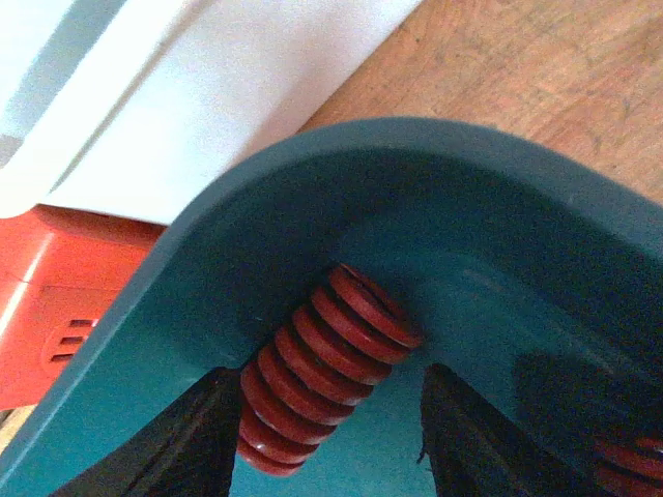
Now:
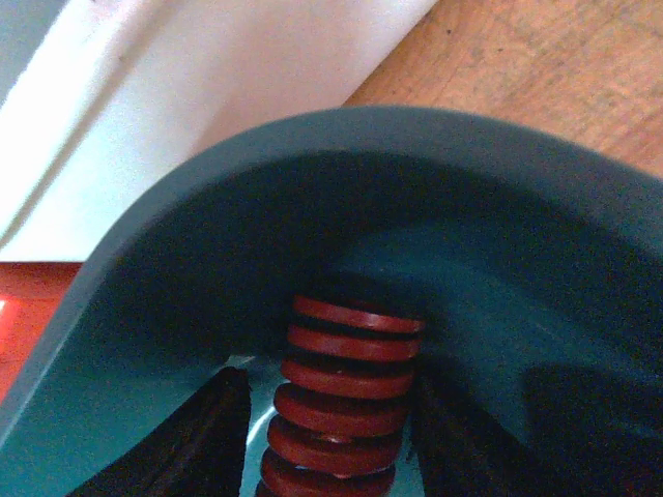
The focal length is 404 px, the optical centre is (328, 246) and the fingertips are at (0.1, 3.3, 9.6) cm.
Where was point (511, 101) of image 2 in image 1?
[464, 96]
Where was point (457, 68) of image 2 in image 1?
[423, 70]
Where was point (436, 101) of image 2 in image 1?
[406, 97]
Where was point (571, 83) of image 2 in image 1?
[510, 82]
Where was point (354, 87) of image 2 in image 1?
[338, 84]
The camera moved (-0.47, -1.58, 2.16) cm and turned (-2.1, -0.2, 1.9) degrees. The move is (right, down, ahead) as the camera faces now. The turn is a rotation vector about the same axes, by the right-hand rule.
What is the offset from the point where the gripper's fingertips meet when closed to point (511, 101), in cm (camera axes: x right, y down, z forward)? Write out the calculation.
Match in image 1: (464, 96)
Lens distortion: small
Corrected for the turn = (464, 96) rotated by (2.1, 0.2, -1.9) degrees = (462, 74)
Parallax in x = 462 - 511 = -49 px
Pixels from centre = 462 - 328 = 134 px
Depth = (focal length * move right - pixels from centre * move ahead) / parallax = (404 * (-0.47) - 134 * 2.16) / (-49) = (-189.88 - 289.44) / (-49) = -479.32 / (-49) = 9.8 cm
Right of the camera = (x - centre x) * depth / focal length = (511 - 328) * 9.8 / 404 = 4.4 cm
Down from the camera = (y - centre y) * depth / focal length = (101 - 246) * 9.8 / 404 = -3.5 cm
Offset = (right, down, depth) - fingertips = (4.4, -3.5, 9.8) - (0.1, 3.3, 9.6) = (4.3, -6.8, 0.2) cm
Is that point where the fingertips would close? no
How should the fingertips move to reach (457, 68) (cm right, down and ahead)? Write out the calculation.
Match in image 1: (423, 70)
Lens distortion: small
Corrected for the turn = (423, 70) rotated by (2.1, 0.2, -1.9) degrees = (420, 49)
Parallax in x = 420 - 457 = -37 px
Pixels from centre = 420 - 328 = 92 px
Depth = (focal length * move right - pixels from centre * move ahead) / parallax = (404 * (-0.47) - 92 * 2.16) / (-37) = (-189.88 - 198.72) / (-37) = -388.6 / (-37) = 10.5 cm
Right of the camera = (x - centre x) * depth / focal length = (457 - 328) * 10.5 / 404 = 3.4 cm
Down from the camera = (y - centre y) * depth / focal length = (68 - 246) * 10.5 / 404 = -4.6 cm
Offset = (right, down, depth) - fingertips = (3.4, -4.6, 10.5) - (0.1, 3.3, 9.6) = (3.3, -7.9, 0.9) cm
Is that point where the fingertips would close? no
